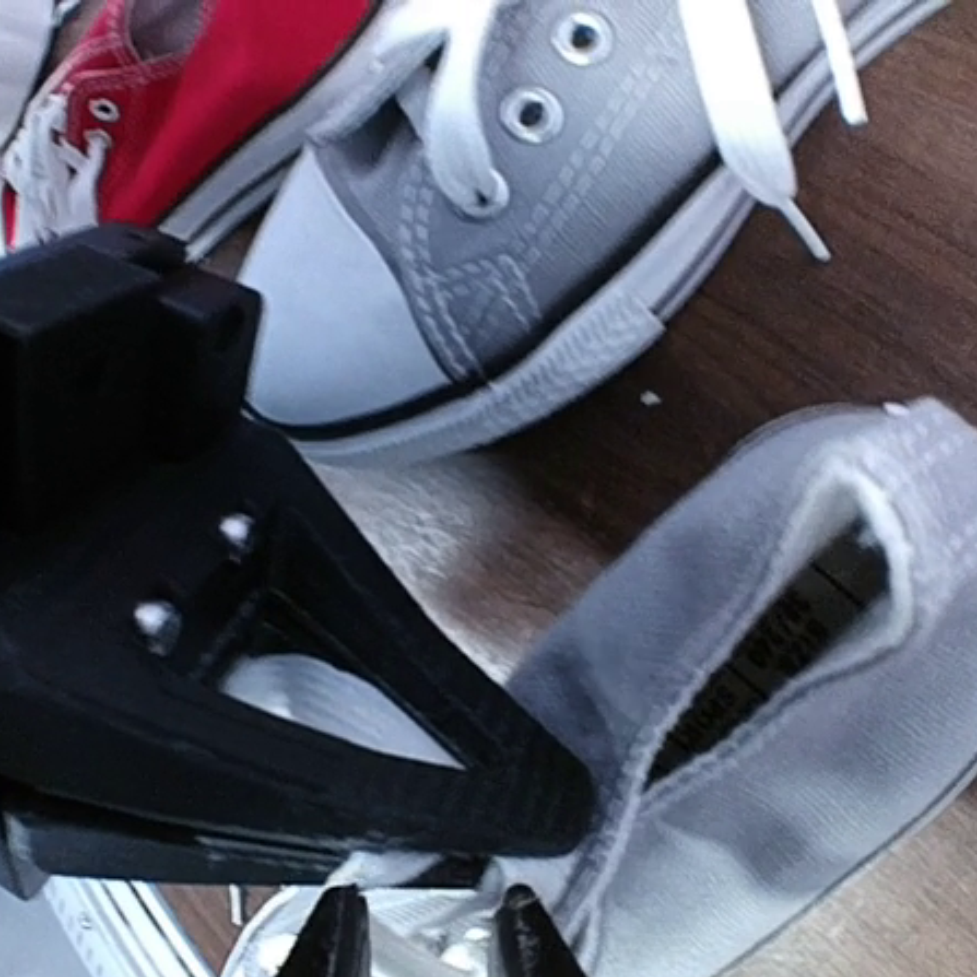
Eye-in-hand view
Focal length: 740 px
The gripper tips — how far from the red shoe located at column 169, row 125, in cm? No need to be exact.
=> Approximately 21 cm.
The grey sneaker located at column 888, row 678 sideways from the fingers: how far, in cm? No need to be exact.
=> 6 cm right.
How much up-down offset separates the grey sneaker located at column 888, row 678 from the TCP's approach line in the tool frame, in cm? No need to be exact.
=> 4 cm up.
